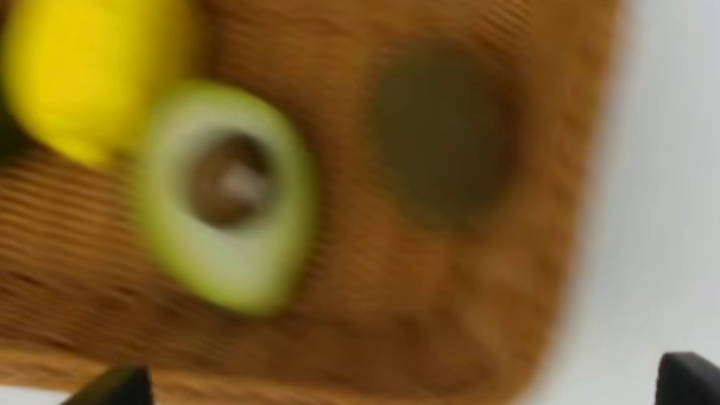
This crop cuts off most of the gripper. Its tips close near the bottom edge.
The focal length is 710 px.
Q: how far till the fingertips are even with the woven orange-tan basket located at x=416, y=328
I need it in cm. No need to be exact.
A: about 15 cm
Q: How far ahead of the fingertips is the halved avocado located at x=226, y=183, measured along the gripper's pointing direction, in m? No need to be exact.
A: about 0.15 m
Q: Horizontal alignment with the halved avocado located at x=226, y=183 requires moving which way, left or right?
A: left
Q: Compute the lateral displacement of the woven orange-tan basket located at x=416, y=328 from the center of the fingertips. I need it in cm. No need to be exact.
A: 1 cm right
